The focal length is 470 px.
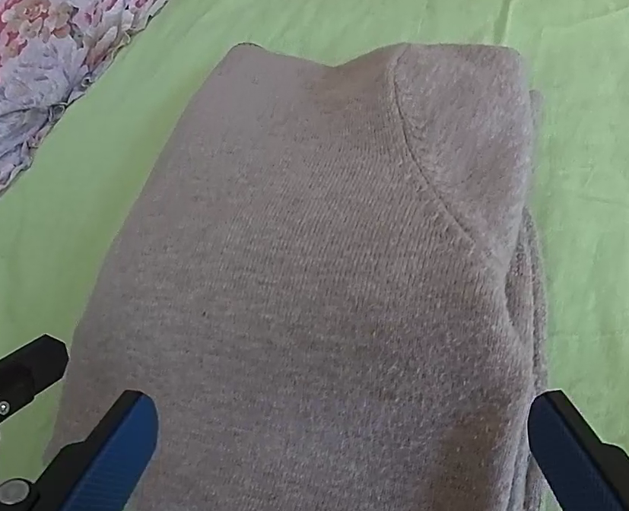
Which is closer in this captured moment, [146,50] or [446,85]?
[446,85]

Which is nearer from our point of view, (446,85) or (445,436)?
(445,436)

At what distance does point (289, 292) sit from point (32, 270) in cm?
30.3

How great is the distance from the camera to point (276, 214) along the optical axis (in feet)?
0.658

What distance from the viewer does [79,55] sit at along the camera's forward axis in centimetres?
53.9

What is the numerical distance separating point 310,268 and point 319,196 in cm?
3.7

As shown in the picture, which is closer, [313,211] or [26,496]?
[26,496]

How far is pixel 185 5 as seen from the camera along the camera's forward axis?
530mm

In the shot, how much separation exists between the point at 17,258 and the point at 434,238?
39.2cm

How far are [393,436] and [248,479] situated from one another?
58mm

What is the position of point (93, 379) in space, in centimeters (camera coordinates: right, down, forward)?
(-11.0, 6.1, 20.8)

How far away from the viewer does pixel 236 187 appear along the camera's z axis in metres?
0.222

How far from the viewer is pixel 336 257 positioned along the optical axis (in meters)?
0.177

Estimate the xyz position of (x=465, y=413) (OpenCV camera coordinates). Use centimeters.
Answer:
(4.9, 5.2, 14.1)

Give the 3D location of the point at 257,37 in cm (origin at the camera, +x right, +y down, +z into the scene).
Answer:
(-5.7, -20.9, 41.3)

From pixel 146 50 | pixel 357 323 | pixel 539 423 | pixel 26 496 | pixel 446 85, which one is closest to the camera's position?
pixel 26 496

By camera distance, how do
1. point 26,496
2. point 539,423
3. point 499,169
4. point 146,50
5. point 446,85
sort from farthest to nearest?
point 146,50, point 446,85, point 499,169, point 539,423, point 26,496

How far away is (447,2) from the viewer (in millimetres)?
338

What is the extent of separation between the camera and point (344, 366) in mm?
162

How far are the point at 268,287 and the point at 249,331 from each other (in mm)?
19

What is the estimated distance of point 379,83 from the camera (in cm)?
24.1

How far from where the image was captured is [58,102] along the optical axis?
0.539 m

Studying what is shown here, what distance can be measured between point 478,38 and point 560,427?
0.302 m
